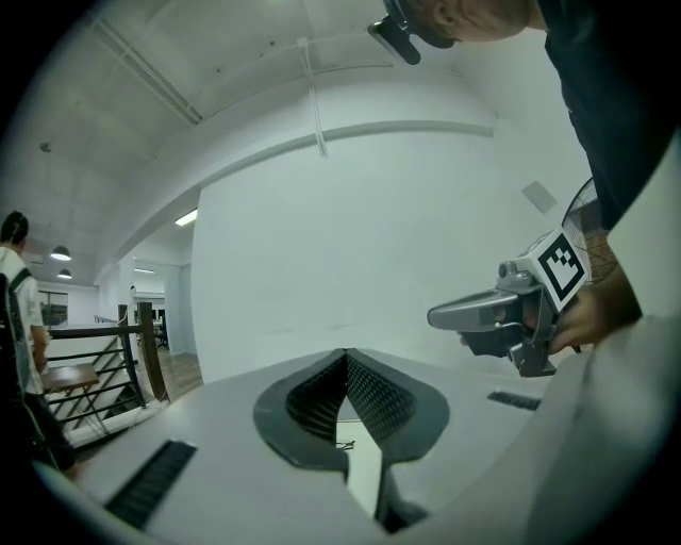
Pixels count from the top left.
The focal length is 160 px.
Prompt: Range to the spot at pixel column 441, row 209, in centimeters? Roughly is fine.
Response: 71 cm

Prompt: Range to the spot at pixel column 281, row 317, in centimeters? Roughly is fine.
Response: 75 cm

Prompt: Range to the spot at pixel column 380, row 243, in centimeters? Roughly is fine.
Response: 73 cm

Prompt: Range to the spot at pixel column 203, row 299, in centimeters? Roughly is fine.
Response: 84 cm

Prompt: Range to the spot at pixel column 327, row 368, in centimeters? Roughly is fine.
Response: 9 cm

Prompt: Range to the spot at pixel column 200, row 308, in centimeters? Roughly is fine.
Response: 84 cm

